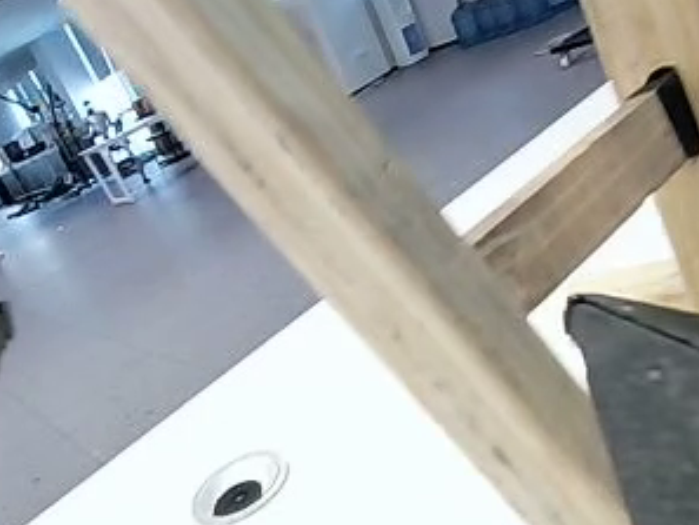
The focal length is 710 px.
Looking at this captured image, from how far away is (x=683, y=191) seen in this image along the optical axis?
0.716 feet

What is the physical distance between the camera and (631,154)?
7.64 inches

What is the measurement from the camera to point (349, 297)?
15.5 centimetres

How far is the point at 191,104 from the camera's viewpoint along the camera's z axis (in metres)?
0.142

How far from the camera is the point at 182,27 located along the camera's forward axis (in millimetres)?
133

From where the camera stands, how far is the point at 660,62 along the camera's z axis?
0.205m

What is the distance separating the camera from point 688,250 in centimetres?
22.5

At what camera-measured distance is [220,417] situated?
0.543 metres

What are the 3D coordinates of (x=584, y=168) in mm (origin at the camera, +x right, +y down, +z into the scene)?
(61, -24, 186)

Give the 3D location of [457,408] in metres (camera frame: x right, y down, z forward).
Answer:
(0.025, 0.034, 0.165)

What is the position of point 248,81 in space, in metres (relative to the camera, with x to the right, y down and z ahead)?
(-0.019, -0.034, 0.135)

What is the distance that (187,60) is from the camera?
0.446 ft
